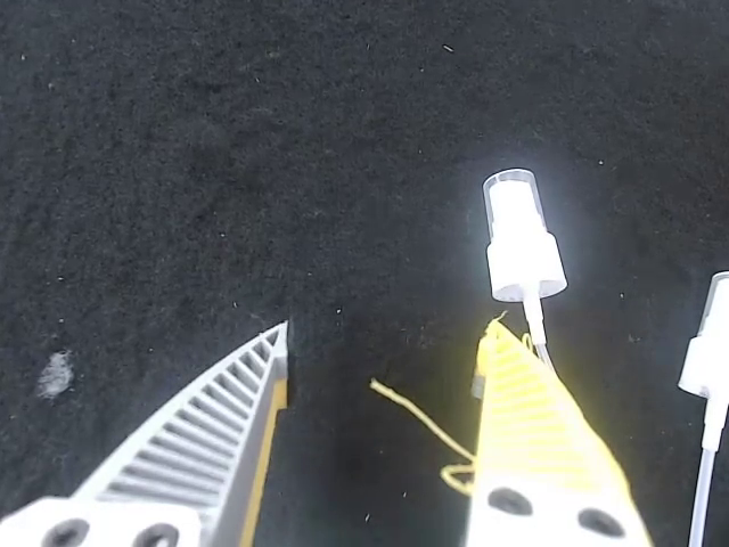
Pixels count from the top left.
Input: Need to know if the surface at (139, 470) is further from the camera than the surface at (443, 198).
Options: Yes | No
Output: No
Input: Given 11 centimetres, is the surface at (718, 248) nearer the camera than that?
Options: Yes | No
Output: No
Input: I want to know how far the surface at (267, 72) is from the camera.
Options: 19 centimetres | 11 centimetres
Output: 19 centimetres
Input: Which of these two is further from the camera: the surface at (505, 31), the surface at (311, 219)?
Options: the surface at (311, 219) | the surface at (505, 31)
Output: the surface at (505, 31)
